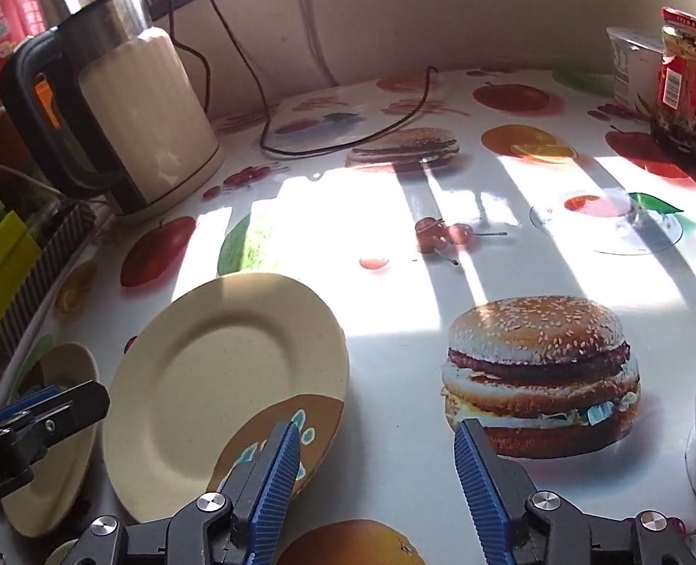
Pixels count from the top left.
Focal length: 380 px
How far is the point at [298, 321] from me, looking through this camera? about 182 mm
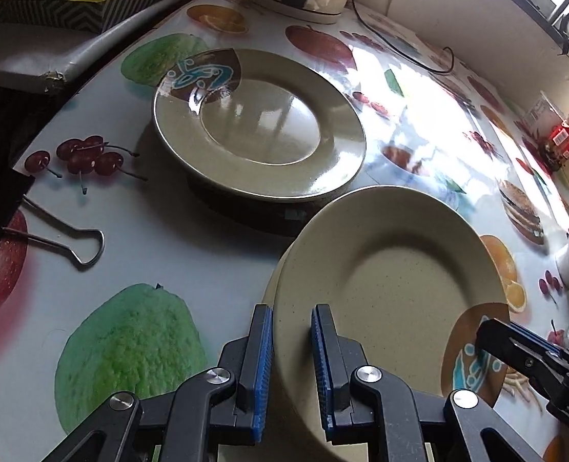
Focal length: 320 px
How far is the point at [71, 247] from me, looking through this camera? about 135 mm
